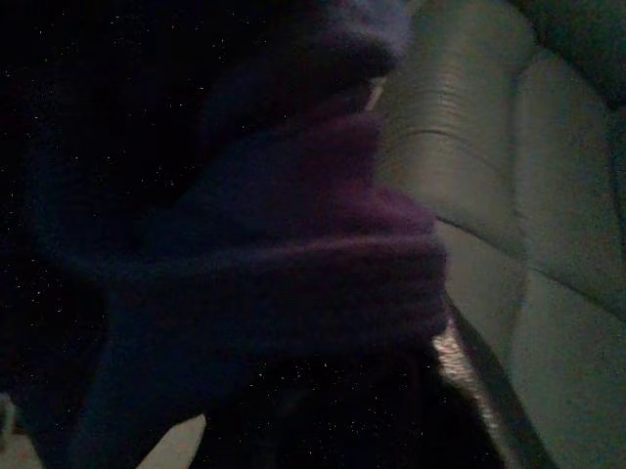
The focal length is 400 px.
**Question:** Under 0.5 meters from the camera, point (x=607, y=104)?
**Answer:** nope

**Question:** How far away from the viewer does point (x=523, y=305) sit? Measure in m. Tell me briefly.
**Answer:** It's 0.526 meters away.

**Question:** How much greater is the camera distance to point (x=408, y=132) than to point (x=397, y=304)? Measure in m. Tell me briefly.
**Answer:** Roughly 0.569 meters.

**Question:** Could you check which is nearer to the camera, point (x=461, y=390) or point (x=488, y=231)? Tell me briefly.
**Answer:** The closer one is point (x=461, y=390).

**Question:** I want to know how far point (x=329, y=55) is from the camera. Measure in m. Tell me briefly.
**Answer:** The camera is 0.054 meters from point (x=329, y=55).

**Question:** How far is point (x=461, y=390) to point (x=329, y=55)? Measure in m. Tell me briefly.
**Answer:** It's about 0.050 meters.

